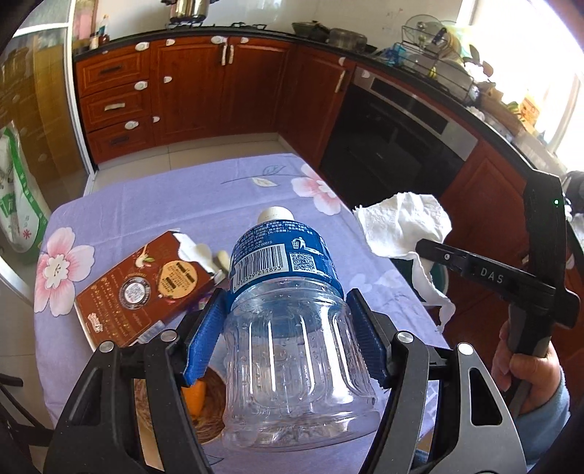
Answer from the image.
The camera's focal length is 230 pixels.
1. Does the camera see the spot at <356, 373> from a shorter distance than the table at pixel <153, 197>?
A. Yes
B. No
A.
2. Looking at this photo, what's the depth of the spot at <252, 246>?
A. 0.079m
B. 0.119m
B.
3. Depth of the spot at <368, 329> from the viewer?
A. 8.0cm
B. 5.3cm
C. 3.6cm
A.
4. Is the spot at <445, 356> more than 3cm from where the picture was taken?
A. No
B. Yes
B.
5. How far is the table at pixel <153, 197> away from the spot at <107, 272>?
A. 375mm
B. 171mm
B.
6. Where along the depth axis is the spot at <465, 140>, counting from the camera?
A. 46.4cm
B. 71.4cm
A.
